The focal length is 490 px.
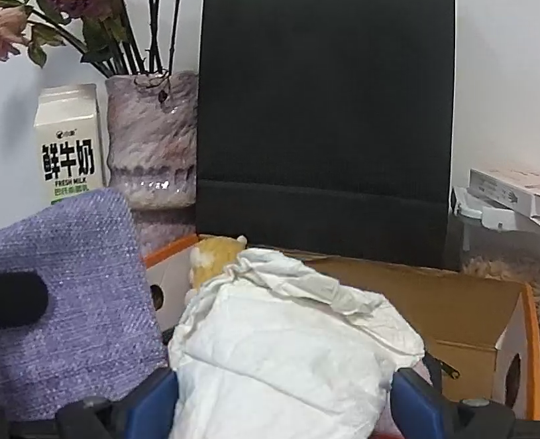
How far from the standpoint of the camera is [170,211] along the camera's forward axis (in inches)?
20.65

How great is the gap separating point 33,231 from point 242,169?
1.044 feet

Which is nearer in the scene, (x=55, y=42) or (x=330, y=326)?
(x=330, y=326)

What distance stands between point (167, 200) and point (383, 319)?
1.284 ft

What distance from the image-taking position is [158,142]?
49.5 centimetres

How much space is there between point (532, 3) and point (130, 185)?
1.548ft

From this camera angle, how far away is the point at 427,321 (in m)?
0.414

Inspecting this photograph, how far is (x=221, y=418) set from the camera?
0.370ft

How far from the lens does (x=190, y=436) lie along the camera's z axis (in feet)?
0.364

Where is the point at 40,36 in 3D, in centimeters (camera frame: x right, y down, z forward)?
(-24.9, -20.3, 46.8)

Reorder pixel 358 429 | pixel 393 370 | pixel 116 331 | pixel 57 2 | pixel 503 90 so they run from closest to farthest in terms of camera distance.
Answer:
pixel 358 429 → pixel 393 370 → pixel 116 331 → pixel 57 2 → pixel 503 90

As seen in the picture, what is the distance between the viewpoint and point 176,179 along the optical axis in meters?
0.511

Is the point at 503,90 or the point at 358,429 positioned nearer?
the point at 358,429

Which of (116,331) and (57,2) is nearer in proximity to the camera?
(116,331)

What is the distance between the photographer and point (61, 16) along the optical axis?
50.7 centimetres

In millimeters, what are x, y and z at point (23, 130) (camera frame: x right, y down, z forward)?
(-400, -150, 723)

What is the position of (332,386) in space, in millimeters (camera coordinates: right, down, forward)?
(16, 42, 119)

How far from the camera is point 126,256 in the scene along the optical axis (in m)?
0.201

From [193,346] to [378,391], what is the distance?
0.174 ft

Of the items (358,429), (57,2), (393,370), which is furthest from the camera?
(57,2)

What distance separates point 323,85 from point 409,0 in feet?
0.358

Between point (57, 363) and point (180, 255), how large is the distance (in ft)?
0.981

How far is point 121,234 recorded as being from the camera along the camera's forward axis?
20.3 centimetres
